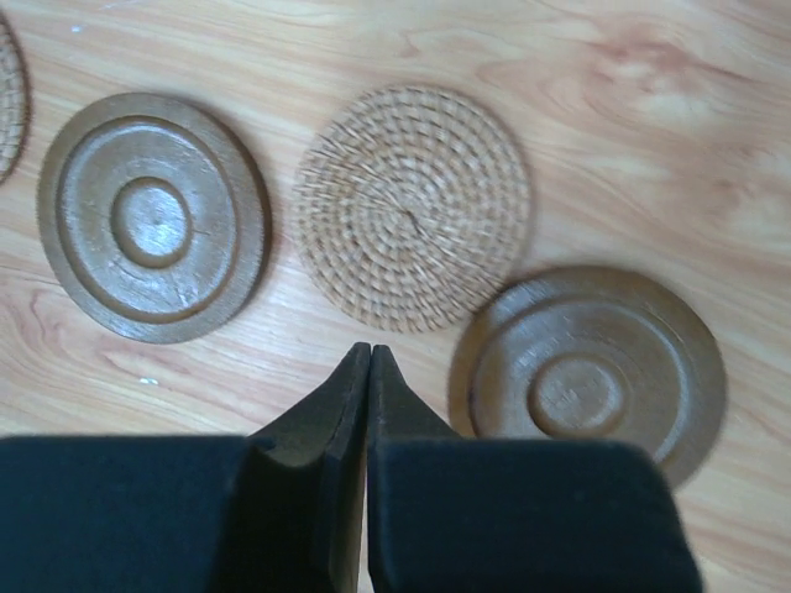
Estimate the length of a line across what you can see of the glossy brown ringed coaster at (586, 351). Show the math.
Real span ≈ 10.4 cm
Opposite edges: (467, 331), (725, 397)
Span in pixels = √((725 - 467)² + (397 - 331)²) = 266 px
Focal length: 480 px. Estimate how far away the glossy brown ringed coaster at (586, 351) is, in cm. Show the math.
Distance = focal length × real span / span in pixels = 480 × 10.4 / 266 = 18.8 cm
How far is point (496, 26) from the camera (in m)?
0.182
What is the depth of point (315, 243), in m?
0.204
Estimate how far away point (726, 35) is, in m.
0.171
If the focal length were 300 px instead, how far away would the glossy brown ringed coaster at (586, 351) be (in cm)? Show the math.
Distance = focal length × real span / span in pixels = 300 × 10.4 / 266 = 11.7 cm
